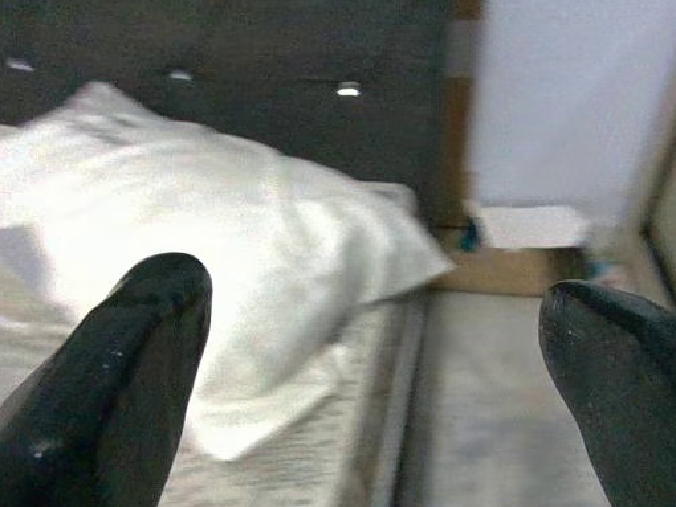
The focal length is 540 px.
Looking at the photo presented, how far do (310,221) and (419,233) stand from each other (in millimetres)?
143

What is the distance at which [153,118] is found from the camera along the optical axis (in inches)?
30.44

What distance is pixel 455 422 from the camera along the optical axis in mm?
946

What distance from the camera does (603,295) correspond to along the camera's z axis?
8.7 centimetres

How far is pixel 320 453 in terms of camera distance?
20.00 inches

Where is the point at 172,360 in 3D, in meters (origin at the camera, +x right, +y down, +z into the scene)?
(-0.025, 0.016, 0.083)

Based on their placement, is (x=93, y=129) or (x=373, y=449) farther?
(x=93, y=129)

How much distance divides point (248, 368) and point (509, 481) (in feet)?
1.905

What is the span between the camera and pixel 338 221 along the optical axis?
59.0 centimetres

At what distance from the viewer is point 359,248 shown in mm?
596

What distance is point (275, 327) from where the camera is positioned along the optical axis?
51.5 cm

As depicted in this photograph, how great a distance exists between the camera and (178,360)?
86mm

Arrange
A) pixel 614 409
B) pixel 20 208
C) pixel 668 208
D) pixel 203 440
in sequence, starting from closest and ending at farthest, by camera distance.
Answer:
pixel 614 409 → pixel 203 440 → pixel 20 208 → pixel 668 208

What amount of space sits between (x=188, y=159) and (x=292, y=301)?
9.03 inches

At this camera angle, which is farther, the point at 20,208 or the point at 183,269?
the point at 20,208

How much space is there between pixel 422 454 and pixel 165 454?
0.896 m

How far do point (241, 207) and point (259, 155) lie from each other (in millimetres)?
114

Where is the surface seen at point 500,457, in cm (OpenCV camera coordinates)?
(27.2, 34.2, 89.7)

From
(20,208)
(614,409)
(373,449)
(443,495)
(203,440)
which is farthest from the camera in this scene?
(443,495)

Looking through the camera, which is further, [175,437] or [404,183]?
[404,183]

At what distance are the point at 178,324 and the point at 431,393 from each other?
37.99 inches

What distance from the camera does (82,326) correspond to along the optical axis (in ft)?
0.242

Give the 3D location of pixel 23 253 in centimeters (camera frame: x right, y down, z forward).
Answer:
(-37.1, 0.0, 64.0)
